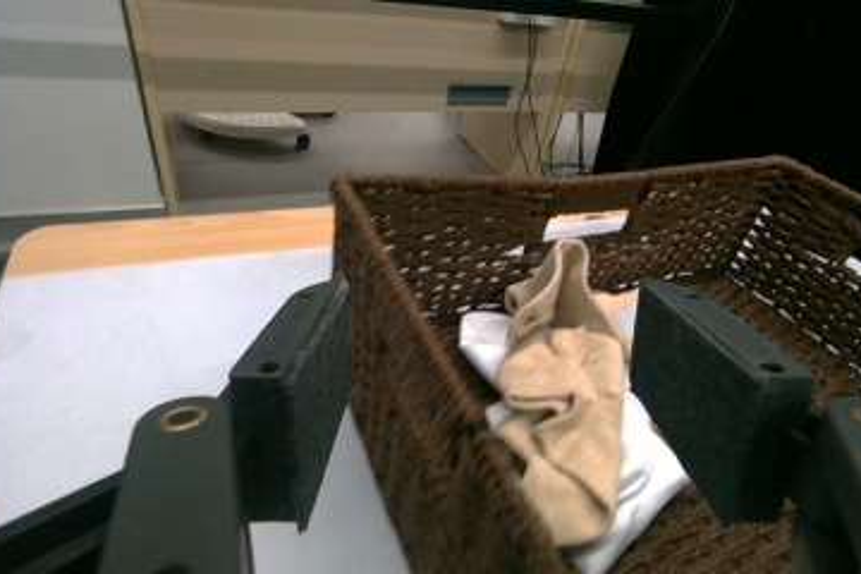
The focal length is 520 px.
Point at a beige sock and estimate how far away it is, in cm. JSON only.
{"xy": [558, 386], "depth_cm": 28.3}
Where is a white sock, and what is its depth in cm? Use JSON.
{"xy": [634, 479], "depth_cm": 26.3}
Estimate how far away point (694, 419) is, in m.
0.08
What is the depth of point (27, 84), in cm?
113.4
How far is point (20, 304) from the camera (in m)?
0.34
